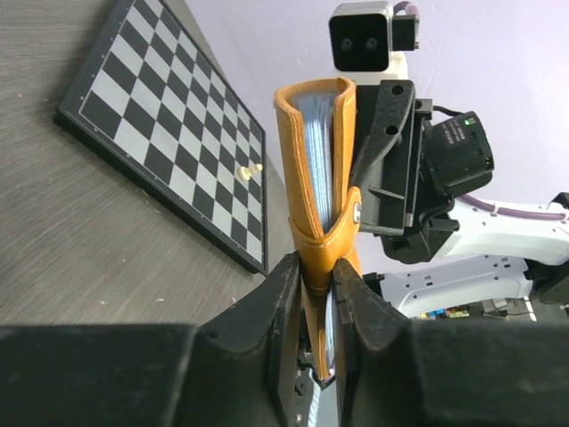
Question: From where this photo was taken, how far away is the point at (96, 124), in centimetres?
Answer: Maybe 35.4 centimetres.

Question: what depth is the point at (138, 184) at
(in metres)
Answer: 0.398 metres from the camera.

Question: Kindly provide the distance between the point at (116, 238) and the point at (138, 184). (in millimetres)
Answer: 68 millimetres or so.

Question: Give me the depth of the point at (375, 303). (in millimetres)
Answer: About 92 millimetres from the camera.

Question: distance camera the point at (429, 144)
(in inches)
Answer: The depth is 12.4 inches.

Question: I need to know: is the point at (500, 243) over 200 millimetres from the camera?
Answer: Yes

